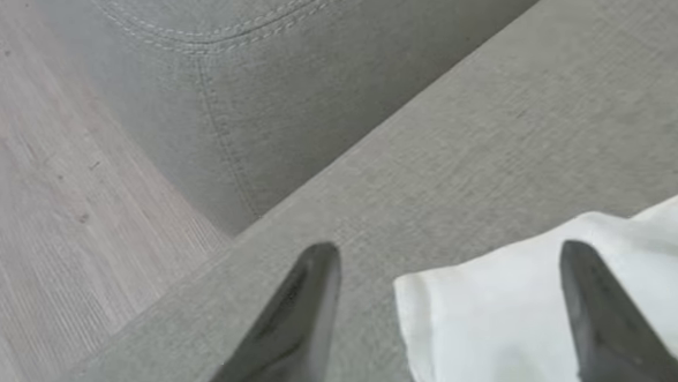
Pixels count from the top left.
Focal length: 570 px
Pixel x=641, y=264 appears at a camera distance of 143 mm.
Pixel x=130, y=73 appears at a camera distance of 330 mm.
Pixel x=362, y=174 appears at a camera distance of 201 mm.
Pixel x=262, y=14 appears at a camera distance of 290 mm.
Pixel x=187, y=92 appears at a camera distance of 310 mm.
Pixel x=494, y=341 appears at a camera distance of 146 mm.
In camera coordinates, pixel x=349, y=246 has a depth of 183 mm.
